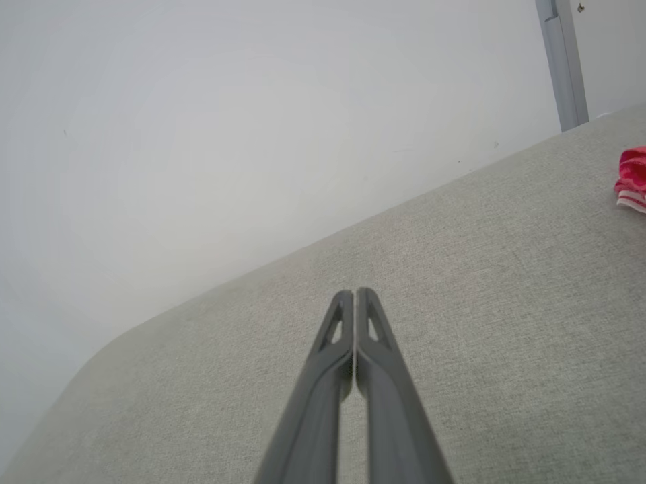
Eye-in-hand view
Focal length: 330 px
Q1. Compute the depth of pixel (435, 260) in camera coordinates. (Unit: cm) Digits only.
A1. 29

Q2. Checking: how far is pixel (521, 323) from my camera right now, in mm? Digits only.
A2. 203

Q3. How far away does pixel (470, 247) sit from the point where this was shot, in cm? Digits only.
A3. 28

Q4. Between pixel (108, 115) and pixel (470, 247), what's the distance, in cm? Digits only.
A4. 58

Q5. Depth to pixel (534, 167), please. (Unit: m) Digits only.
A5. 0.33

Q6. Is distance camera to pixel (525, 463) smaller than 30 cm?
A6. Yep.

